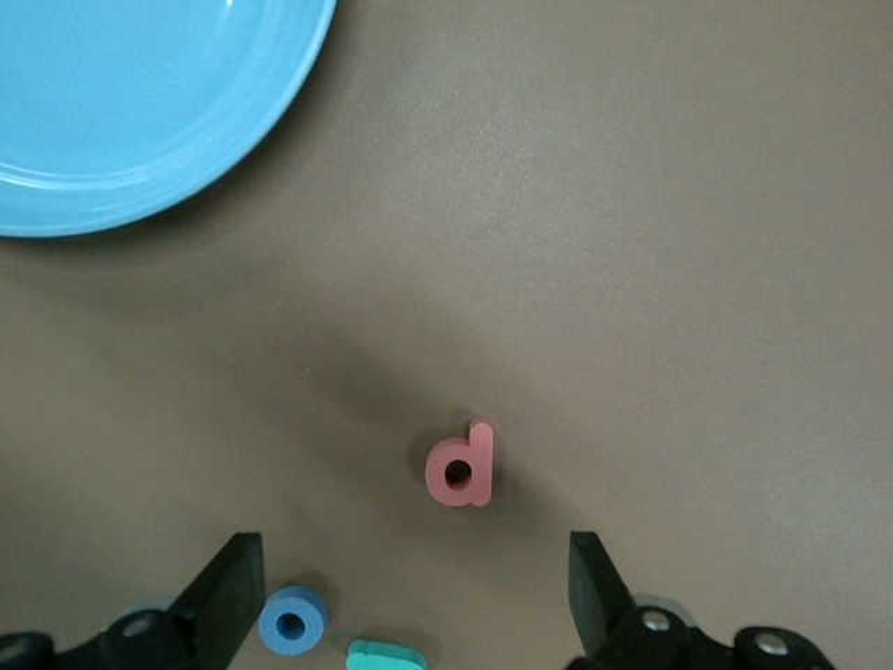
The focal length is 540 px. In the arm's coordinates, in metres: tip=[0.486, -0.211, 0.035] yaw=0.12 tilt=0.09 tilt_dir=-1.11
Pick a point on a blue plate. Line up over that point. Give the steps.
Blue plate: pixel (134, 101)
Spot straight below the gripper: (420, 482)
Error right in the image ≈ -0.091 m
Error up in the image ≈ 0.140 m
Image right, in the arm's axes = (cos(yaw), sin(yaw)) = (cos(0.12), sin(0.12)) = (0.993, 0.120)
Image up, in the arm's axes = (-sin(yaw), cos(yaw)) = (-0.120, 0.993)
Move = error right · image right + error up · image up = -0.091 · (0.993, 0.120) + 0.140 · (-0.120, 0.993) = (-0.107, 0.128) m
Target = tip + move = (0.486, -0.211) + (-0.107, 0.128) = (0.379, -0.083) m
Distance to move = √((-0.107)² + 0.128²) = 0.167 m
Already lined up (within 0.02 m)? 0.167 ≥ 0.02, so no
